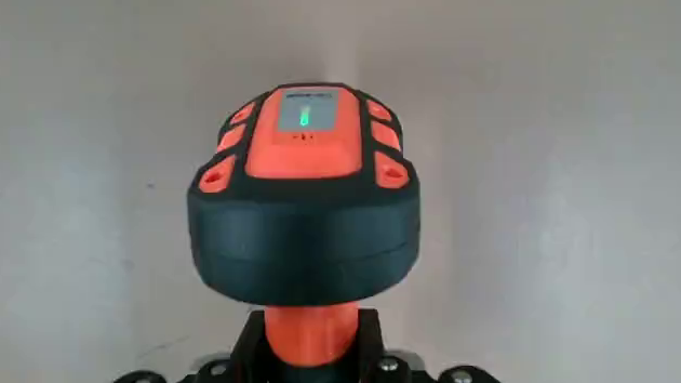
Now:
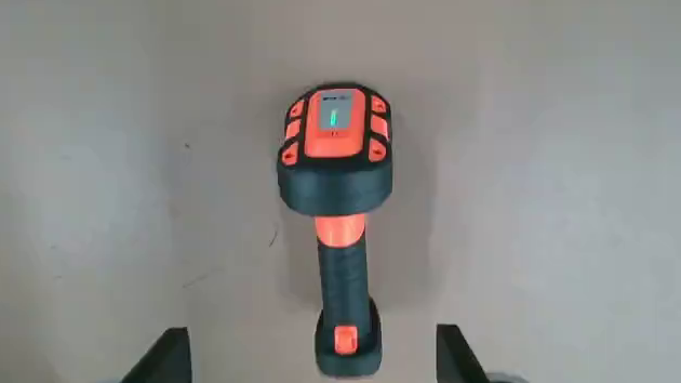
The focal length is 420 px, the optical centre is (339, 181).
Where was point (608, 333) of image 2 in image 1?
out of view
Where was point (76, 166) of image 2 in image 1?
[3, 199]
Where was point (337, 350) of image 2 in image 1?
out of view
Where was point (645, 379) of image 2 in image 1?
out of view
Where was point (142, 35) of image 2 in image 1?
[94, 42]
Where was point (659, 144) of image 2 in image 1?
out of view
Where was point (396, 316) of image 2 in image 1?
out of view
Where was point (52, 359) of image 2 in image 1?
out of view
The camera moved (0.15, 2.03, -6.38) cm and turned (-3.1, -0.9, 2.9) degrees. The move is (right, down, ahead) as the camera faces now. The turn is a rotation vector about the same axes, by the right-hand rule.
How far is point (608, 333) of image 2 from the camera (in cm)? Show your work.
Same point in image 1: out of view, so can't triangulate
Depth ≈ 33.9 cm
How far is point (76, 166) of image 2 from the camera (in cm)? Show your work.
Same point in image 1: (3, 199)
Lens distortion: small
With the camera's turn undone = (3, 199) rotated by (3.1, 0.9, -2.9) degrees = (15, 193)
Parallax in x = 15 − 76 = -61 px
Pixels from centre = 15 − 339 = -324 px
Depth = (focal length × move right − pixels from centre × move ahead) / parallax = (420 × 0.15 − (-324) × (-6.38)) / (-61) = (63 − 2067.12) / (-61) = -2004.12 / (-61) = 32.9 cm
